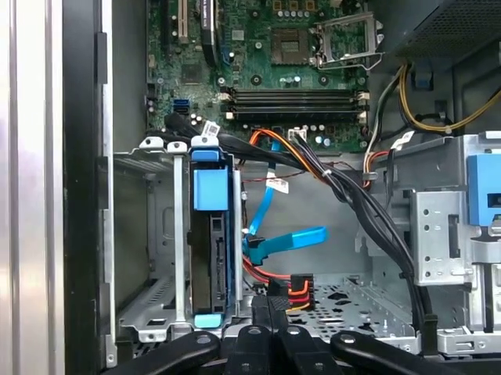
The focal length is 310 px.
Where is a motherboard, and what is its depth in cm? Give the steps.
Pixel: (232, 62)
Endpoints: (148, 76), (366, 76)
Apparent span = 366 - 148 = 218 px
Physical span ~ 24.2 cm
Distance from the camera = focal length * physical span / apparent span = 310 * 24.2 / 218 = 34.4 cm
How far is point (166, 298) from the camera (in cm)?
25.3
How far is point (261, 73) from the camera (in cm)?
34.4
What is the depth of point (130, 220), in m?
0.29
